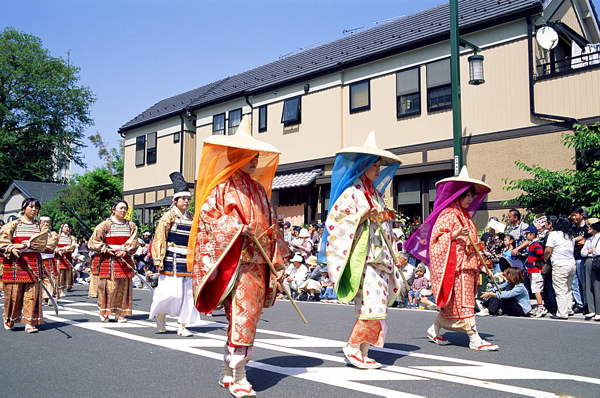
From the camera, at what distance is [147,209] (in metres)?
28.8

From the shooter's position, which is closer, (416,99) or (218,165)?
(218,165)

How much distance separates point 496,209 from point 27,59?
41868 millimetres

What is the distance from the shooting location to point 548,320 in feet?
31.2

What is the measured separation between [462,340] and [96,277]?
8277 millimetres

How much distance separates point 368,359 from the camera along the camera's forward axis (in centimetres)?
539

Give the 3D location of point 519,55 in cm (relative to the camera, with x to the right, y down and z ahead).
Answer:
(597, -391, 1515)

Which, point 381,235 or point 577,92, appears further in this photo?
point 577,92

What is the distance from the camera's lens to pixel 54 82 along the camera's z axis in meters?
46.1

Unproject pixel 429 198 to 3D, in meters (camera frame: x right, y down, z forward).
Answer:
(3.95, -0.02, 17.00)

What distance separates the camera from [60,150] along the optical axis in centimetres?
4844

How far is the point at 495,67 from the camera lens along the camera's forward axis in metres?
15.7

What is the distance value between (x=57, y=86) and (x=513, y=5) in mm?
40753

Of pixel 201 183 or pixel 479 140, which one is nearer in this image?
pixel 201 183

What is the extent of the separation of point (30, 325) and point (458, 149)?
8.95m

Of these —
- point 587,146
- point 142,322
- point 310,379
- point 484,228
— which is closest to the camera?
point 310,379

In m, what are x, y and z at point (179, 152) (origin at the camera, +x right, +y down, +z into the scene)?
(-5.87, -2.24, 27.02)

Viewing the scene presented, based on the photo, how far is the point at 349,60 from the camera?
1925 cm

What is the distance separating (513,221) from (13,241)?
1036cm

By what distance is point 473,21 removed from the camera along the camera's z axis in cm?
1616

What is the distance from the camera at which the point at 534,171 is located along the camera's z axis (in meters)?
13.8

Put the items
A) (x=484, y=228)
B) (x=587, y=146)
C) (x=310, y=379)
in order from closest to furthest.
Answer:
(x=310, y=379) → (x=587, y=146) → (x=484, y=228)

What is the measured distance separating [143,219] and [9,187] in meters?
22.4
